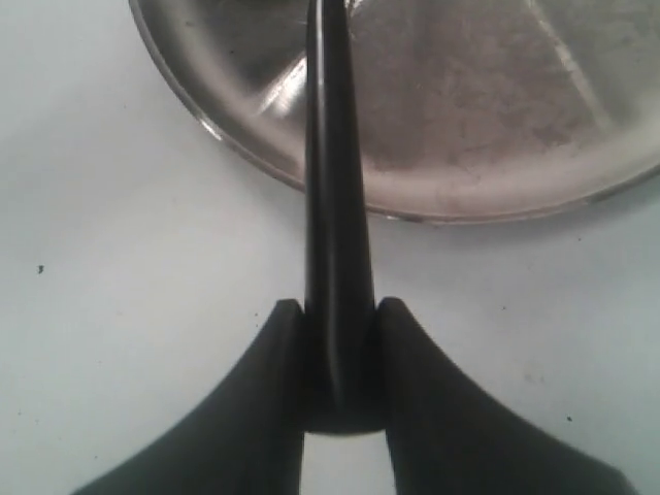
- shallower of the knife at x=332, y=186 and the surface at x=173, y=272: knife at x=332, y=186
- shallower of the surface at x=469, y=283 and the surface at x=19, y=23: surface at x=469, y=283
- the surface at x=507, y=22 z-depth (cm): 20.9
- camera range to the surface at x=52, y=173 (cm): 21.9
